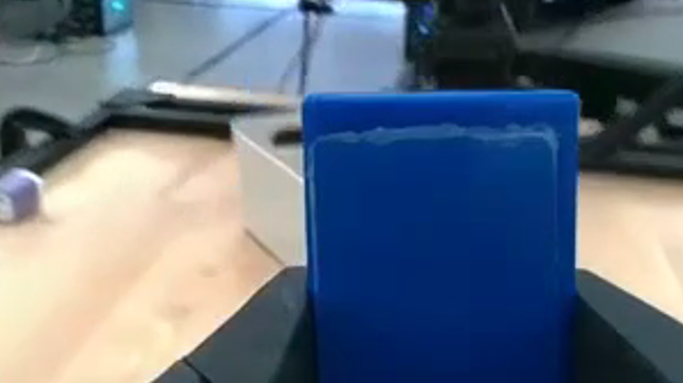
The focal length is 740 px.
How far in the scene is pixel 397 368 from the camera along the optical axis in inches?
3.78

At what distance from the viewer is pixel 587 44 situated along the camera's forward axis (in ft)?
3.230

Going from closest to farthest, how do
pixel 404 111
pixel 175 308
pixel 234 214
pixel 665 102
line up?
1. pixel 404 111
2. pixel 175 308
3. pixel 234 214
4. pixel 665 102

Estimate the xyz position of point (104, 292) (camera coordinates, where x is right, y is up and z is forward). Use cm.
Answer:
(-15.7, -6.7, 50.2)

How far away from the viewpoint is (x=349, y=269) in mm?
96

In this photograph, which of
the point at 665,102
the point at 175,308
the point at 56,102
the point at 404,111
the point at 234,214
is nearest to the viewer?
the point at 404,111

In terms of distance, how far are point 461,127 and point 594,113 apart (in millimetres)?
939

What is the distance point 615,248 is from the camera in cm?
58.6

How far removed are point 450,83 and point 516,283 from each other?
664mm

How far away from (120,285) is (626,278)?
362 mm

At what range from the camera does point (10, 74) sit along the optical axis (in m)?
4.021

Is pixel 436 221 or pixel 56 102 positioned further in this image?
pixel 56 102

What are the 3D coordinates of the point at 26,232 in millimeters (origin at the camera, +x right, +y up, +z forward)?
(-239, -31, 573)

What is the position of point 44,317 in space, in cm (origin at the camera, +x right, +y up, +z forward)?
(-18.4, -7.8, 47.1)

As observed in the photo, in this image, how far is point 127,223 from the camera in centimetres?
59.7

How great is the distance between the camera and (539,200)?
9.5 centimetres

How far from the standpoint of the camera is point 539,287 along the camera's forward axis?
0.095 metres

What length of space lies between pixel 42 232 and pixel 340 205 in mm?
531

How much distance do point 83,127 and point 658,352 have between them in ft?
2.410

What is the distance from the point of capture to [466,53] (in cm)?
70.3

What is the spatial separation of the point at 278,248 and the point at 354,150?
0.448 m

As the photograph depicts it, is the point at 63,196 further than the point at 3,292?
Yes

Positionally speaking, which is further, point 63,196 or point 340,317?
point 63,196
